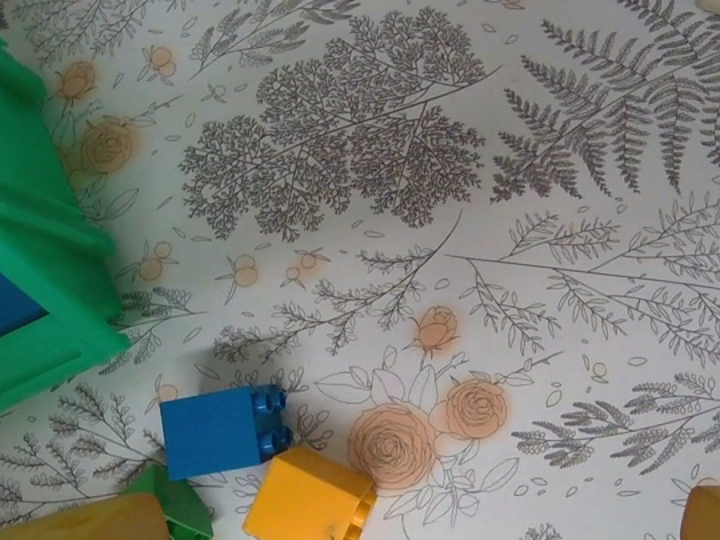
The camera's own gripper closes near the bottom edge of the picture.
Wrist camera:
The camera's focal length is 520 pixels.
how far r the fingers from the dark blue lego at pixel <12, 310>
In millimeters, please. No need to be exact.
212 mm.
how far in front of the tool tip is the green lego at pixel <188, 519>, along the approach
In millimeters, please. No need to be exact.
94 mm.
Left/right offset of the yellow lego at pixel <312, 506> with respect to the end effector (millimeters)? No need to be exact.
42 mm left.
